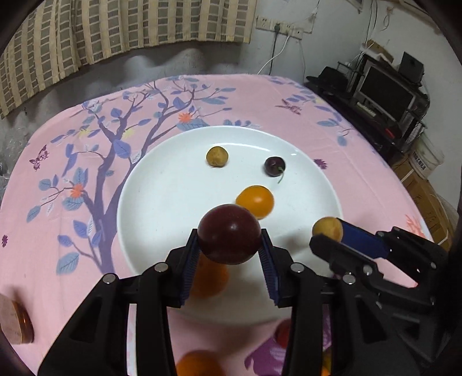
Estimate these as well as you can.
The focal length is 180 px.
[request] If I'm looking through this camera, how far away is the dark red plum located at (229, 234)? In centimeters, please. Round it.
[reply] 10
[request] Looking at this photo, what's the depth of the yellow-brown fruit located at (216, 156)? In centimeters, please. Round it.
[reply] 23
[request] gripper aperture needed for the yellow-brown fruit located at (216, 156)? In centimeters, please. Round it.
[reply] 3
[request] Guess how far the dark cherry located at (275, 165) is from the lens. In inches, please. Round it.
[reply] 9
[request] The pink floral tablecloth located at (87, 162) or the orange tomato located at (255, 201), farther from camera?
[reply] pink floral tablecloth
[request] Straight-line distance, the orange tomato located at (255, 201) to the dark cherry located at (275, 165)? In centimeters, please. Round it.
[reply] 8
